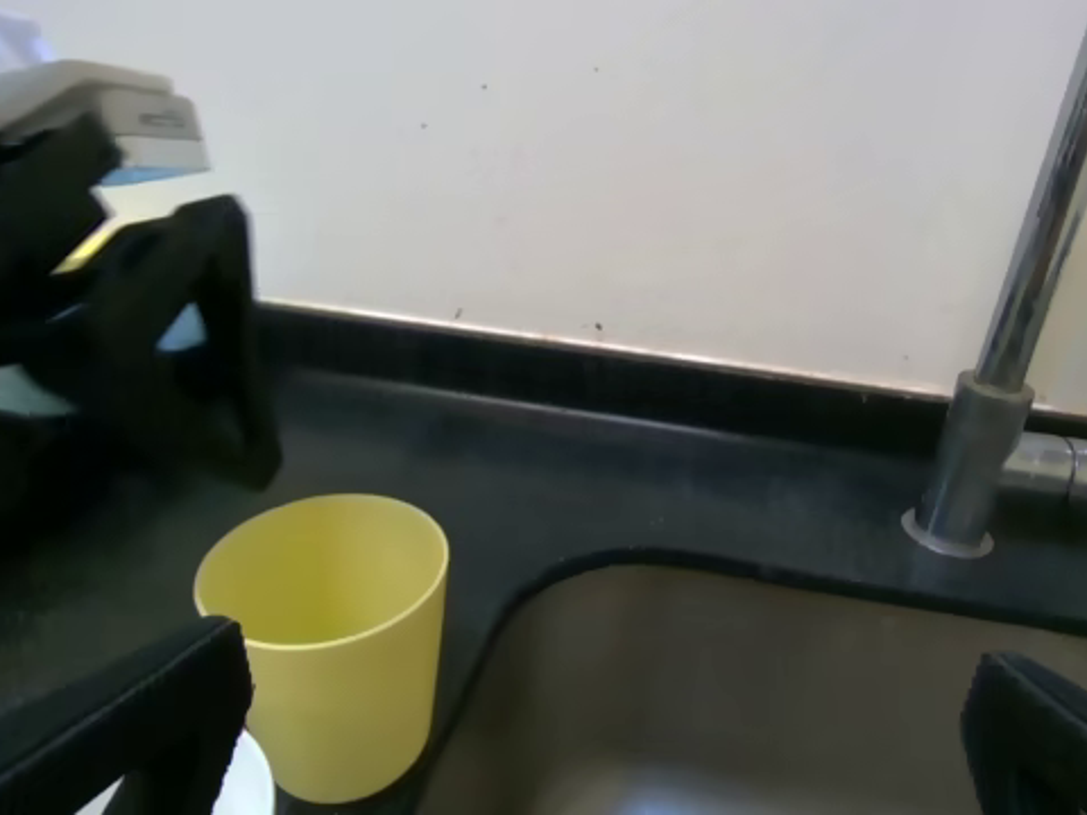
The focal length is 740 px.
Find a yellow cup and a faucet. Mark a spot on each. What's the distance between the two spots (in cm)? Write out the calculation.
Yellow cup: at (324, 573), depth ≈ 27.6 cm
Faucet: at (995, 456), depth ≈ 38.7 cm
Difference in the image plane ≈ 31.1 cm
Depth difference = 38.7 − 27.6 = 11.1 cm
Total distance = √(difference in the image plane² + depth difference²) = √(31.1² + 11.1²) = 33.0 cm
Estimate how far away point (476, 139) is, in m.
0.478
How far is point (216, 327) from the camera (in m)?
0.200
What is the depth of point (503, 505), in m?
0.419
